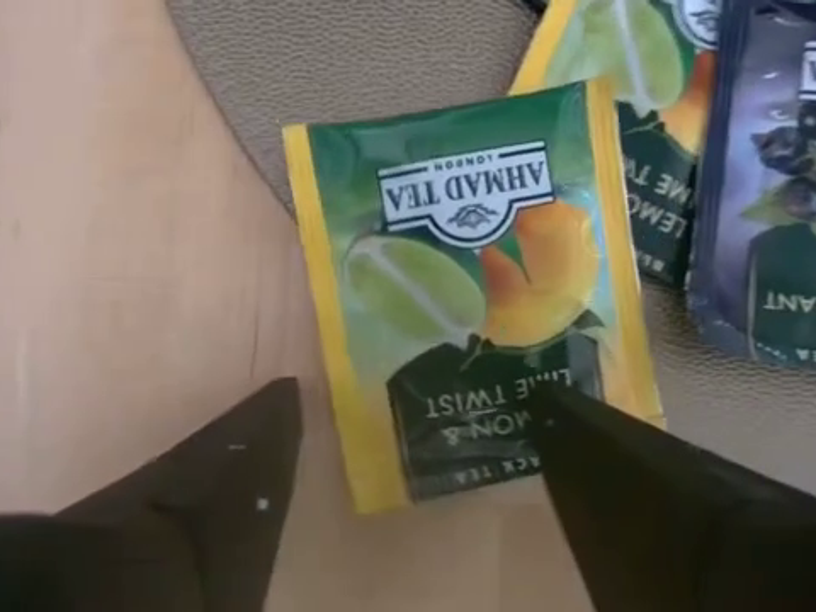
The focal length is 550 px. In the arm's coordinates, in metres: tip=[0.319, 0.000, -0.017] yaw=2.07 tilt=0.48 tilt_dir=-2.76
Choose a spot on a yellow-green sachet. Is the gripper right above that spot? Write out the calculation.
Yellow-green sachet: pixel (468, 281)
Going straight down, the gripper lands at: (422, 403)
Offset right in the image ≈ 0.007 m
Offset up in the image ≈ 0.023 m
Image right, in the arm's axes = (cos(yaw), sin(yaw)) = (cos(2.07), sin(2.07)) = (-0.479, 0.878)
Image up, in the arm's axes = (-sin(yaw), cos(yaw)) = (-0.878, -0.479)
Move = offset right × image right + offset up × image up = 0.007 × (-0.479, 0.878) + 0.023 × (-0.878, -0.479) = (-0.024, -0.005) m
Target = tip + move = (0.319, 0.000) + (-0.024, -0.005) = (0.295, -0.005) m
Distance to move = √((-0.024)² + (-0.005)²) = 0.025 m
Lined up (within 0.02 m)? 0.025 ≥ 0.02, so no
